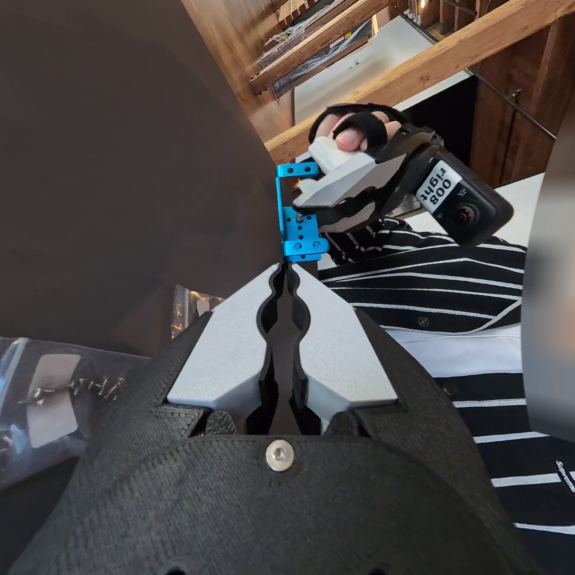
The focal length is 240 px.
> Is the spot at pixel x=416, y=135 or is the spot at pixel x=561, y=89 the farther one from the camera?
the spot at pixel x=561, y=89
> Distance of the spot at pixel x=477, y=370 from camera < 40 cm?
yes
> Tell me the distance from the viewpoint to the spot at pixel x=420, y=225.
300.8 cm
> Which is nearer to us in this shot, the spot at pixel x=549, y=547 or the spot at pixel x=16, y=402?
the spot at pixel x=16, y=402
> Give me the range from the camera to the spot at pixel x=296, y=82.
444.2 cm
